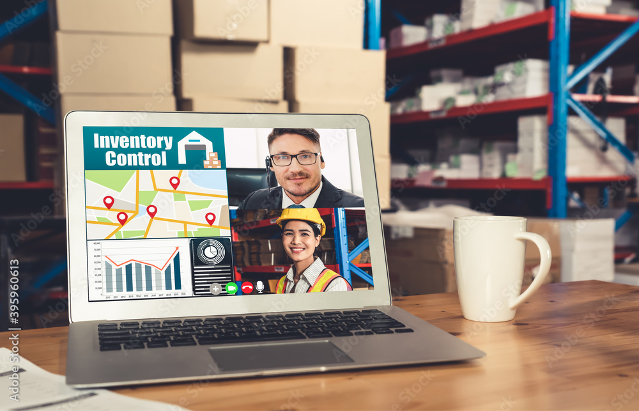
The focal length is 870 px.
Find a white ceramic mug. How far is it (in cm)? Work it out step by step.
Location: (494, 266)
Endpoints: (491, 321), (496, 216)
Apparent span = sqrt((496 - 491)**2 + (321 - 216)**2) = 105 px
Actual span ~ 9.6 cm
Distance = focal length * actual span / apparent span = 870 * 9.6 / 105 = 79.5 cm
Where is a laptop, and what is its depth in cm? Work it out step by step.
Location: (227, 255)
Endpoints: (68, 213), (483, 354)
Apparent span = sqrt((483 - 68)**2 + (354 - 213)**2) = 438 px
Actual span ~ 39.9 cm
Distance = focal length * actual span / apparent span = 870 * 39.9 / 438 = 79.3 cm
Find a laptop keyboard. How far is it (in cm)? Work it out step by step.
Location: (243, 330)
Endpoints: (98, 335), (412, 330)
Apparent span = sqrt((412 - 98)**2 + (335 - 330)**2) = 314 px
Actual span ~ 26.6 cm
Distance = focal length * actual span / apparent span = 870 * 26.6 / 314 = 73.7 cm
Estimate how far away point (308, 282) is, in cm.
80.1
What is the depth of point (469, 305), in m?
0.802
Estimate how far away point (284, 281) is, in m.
0.796
